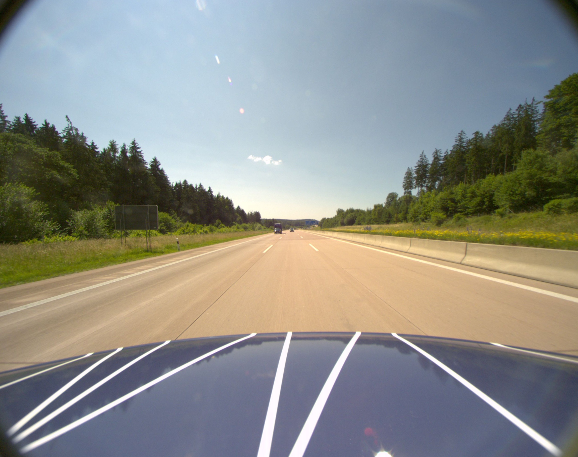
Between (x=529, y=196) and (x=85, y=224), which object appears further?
(x=529, y=196)

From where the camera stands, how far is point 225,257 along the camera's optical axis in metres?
12.2

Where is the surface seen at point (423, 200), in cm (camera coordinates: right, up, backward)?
(4125, 926, -6289)

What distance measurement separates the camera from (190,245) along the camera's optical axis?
69.8 ft

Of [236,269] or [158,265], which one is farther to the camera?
[158,265]

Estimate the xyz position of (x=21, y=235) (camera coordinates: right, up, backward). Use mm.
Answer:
(-28065, -463, -21178)

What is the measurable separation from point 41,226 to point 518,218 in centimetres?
6315

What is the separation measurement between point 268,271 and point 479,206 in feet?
172

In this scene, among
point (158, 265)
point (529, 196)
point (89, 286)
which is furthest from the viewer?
point (529, 196)

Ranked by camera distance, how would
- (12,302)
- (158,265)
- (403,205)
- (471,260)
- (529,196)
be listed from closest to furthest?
1. (12,302)
2. (471,260)
3. (158,265)
4. (529,196)
5. (403,205)

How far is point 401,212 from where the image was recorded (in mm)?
76990

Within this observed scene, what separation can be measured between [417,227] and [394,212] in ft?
103

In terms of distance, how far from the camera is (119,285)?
255 inches

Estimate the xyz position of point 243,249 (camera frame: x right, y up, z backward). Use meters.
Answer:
(-3.78, -1.54, -16.50)

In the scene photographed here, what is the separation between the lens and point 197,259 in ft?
39.0

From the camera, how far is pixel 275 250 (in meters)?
15.3

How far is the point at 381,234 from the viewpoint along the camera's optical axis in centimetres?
1567

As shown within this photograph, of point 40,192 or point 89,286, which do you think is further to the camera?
point 40,192

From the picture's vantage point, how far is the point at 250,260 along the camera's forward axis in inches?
422

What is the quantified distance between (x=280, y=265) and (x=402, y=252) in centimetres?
721

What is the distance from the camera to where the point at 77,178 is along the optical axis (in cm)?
3367

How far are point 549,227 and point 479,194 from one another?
21.1 m

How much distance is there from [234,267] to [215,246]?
44.2 ft
